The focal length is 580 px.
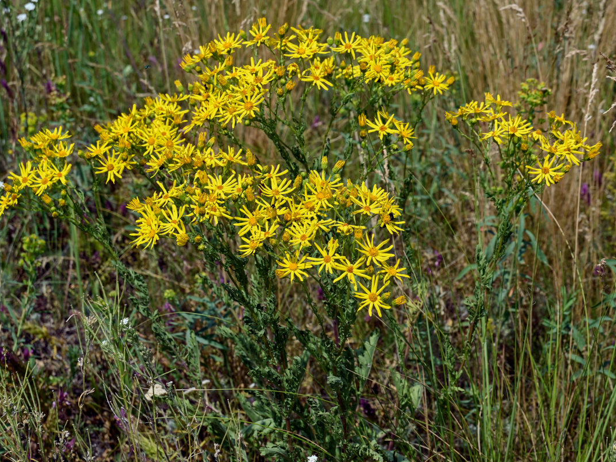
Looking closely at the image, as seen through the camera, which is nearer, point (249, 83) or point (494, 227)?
point (249, 83)

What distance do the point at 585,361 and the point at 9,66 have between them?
175 inches

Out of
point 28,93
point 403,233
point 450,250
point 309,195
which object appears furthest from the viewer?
point 28,93

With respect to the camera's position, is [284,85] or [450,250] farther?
[450,250]

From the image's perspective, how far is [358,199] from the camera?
1.99 m

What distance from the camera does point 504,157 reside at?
2.44 metres

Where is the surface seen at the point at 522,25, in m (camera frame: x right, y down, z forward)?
(1.39, -1.33, 3.77)

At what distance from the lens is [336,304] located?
73.8 inches

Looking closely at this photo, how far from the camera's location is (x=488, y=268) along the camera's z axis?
8.84ft

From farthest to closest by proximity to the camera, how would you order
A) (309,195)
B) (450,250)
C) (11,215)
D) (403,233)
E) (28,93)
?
(28,93) → (450,250) → (11,215) → (403,233) → (309,195)

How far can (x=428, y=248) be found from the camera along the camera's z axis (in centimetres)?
348

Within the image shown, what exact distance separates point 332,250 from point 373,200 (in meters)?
0.27

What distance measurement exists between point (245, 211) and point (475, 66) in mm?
2959

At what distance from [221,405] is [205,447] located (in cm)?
20

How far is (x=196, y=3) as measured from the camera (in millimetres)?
4877

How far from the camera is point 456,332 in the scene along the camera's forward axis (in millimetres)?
3090

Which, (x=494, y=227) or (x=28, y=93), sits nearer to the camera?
(x=494, y=227)

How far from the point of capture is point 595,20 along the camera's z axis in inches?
144

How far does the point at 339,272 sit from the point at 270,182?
44 cm

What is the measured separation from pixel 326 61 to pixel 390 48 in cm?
26

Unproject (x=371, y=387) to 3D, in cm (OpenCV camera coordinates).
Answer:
(26, 64, 239)

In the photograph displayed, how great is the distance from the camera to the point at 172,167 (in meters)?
2.05

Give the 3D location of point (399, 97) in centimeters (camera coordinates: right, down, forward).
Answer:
(71, -103, 450)
